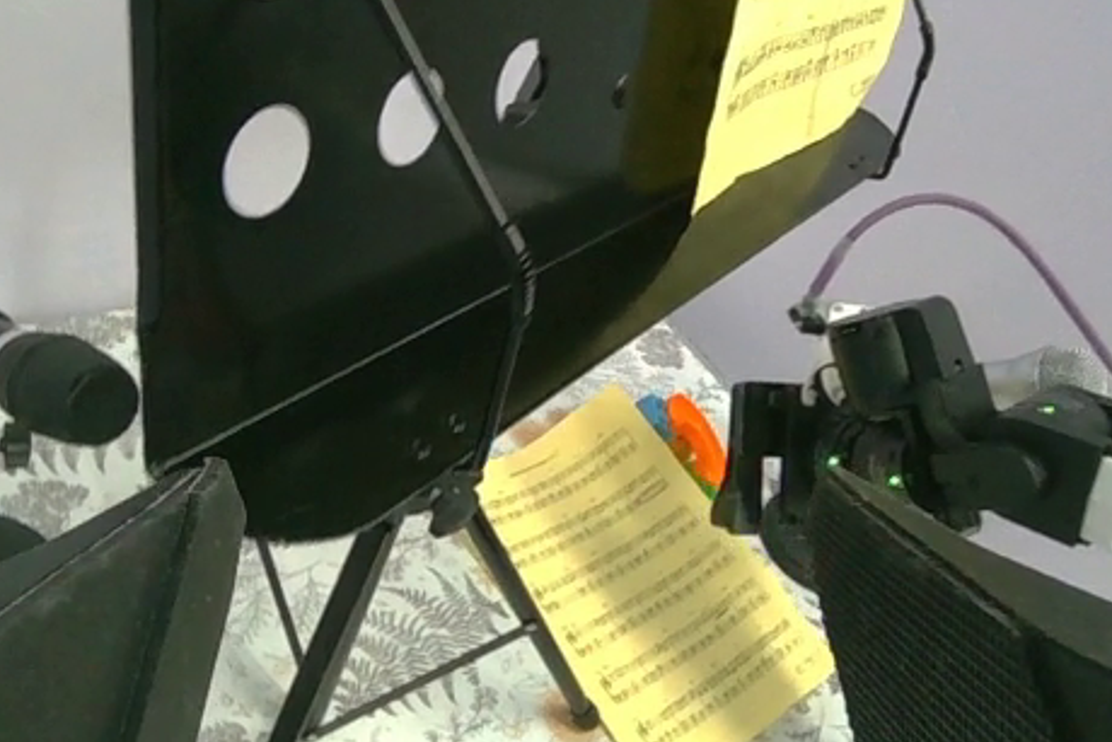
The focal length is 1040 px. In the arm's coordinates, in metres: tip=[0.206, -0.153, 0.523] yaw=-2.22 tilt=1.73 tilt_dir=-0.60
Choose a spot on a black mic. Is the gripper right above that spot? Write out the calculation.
Black mic: pixel (54, 383)
Going straight down, the gripper lands: below the picture
Error right in the picture ≈ -0.128 m
Error up in the picture ≈ 0.210 m
Picture right, in the arm's axes = (cos(yaw), sin(yaw)) = (cos(-2.22), sin(-2.22)) = (-0.605, -0.797)
Picture up, in the arm's axes = (-sin(yaw), cos(yaw)) = (0.797, -0.605)
Move = error right · picture right + error up · picture up = -0.128 · (-0.605, -0.797) + 0.210 · (0.797, -0.605) = (0.245, -0.025) m
New position = tip + move = (0.206, -0.153) + (0.245, -0.025) = (0.451, -0.178) m
Distance to move = √(0.245² + (-0.025)²) = 0.246 m
Lined up (within 0.02 m)? 0.246 ≥ 0.02, so no
